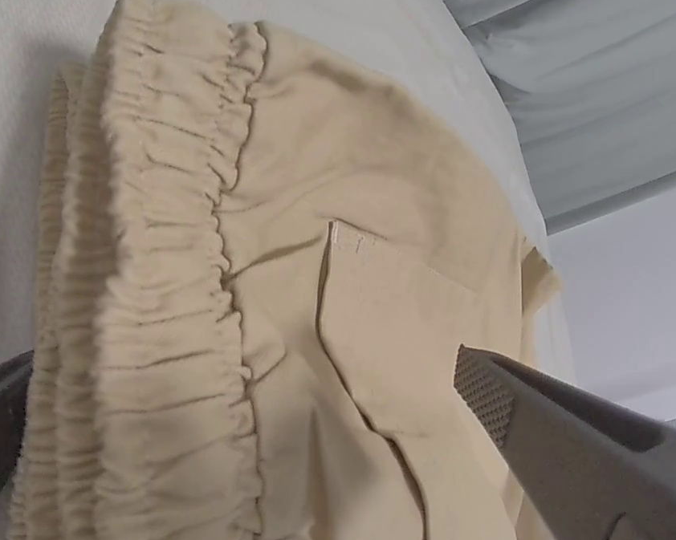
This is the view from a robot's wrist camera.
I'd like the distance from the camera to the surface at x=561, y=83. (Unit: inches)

51.8 in

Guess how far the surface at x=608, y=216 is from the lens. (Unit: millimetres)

1928 mm

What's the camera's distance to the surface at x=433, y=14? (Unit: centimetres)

72.7 cm

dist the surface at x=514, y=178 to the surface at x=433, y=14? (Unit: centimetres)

37.9 cm

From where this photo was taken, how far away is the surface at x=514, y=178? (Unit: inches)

33.9 in

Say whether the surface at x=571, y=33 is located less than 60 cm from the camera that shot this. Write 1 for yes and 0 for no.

0

